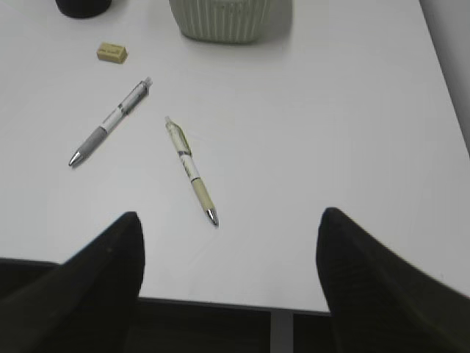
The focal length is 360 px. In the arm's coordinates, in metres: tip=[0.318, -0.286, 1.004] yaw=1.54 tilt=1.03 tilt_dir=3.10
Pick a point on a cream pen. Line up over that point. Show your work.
Cream pen: at (191, 170)
Where the gripper would land: (225, 343)
Gap right in the picture ≈ -0.037 m
Gap up in the picture ≈ 0.164 m
Picture right, in the arm's axes = (cos(yaw), sin(yaw)) = (cos(1.54), sin(1.54)) = (0.031, 1.000)
Picture up, in the arm's axes = (-sin(yaw), cos(yaw)) = (-1.000, 0.031)
Move = gap right × picture right + gap up × picture up = -0.037 × (0.031, 1.000) + 0.164 × (-1.000, 0.031) = (-0.165, -0.032) m
Target = tip + move = (0.318, -0.286) + (-0.165, -0.032) = (0.153, -0.318) m
Distance to move = √((-0.165)² + (-0.032)²) = 0.168 m
Already lined up (within 0.02 m)? 0.168 ≥ 0.02, so no
